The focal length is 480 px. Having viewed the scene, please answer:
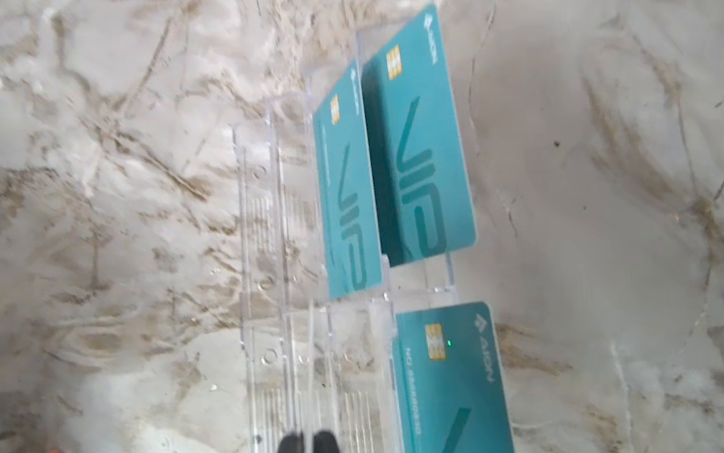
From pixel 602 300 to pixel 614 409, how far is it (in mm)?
47

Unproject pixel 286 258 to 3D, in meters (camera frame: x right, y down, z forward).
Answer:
(-0.044, 0.016, 0.274)

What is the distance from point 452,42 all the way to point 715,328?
0.19 metres

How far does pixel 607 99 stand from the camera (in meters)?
0.28

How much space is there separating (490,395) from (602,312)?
0.13 meters

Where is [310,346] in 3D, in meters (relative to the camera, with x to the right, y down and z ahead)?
(-0.029, 0.059, 0.265)

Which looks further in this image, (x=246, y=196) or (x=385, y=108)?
(x=246, y=196)

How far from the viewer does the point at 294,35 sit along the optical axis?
30.0cm

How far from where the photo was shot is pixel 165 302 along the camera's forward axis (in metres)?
0.27

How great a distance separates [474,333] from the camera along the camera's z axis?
0.529 feet

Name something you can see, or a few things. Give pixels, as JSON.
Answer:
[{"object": "clear stand", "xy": [270, 219]}]

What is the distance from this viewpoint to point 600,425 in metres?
0.25

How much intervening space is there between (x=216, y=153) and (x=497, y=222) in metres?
0.17

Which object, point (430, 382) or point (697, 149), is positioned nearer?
point (430, 382)

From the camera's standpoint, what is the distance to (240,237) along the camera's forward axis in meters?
0.28

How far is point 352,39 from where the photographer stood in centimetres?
29.6

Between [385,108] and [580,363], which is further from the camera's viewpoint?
[580,363]

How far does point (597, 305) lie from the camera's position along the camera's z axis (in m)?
0.26
